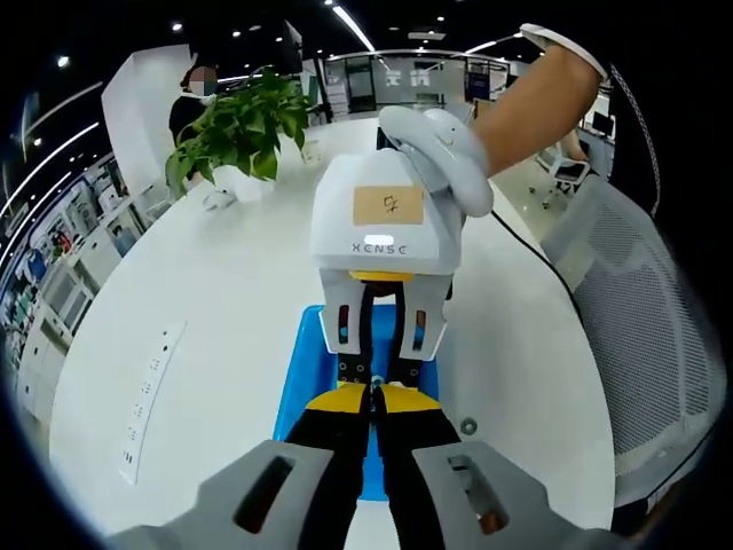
- How far off is the tan label located at (378,205) from whoever took this picture?
- Estimated at 86 mm.
- Depth estimate for the blue container located at (312,371), please.
- 216 mm or so.
- What's the spatial distance between the tan label located at (378,205) and the blue container located at (312,371)?
- approx 186 mm
- Measure the tan label located at (378,205) for me, longest side.
- Roughly 25 mm.
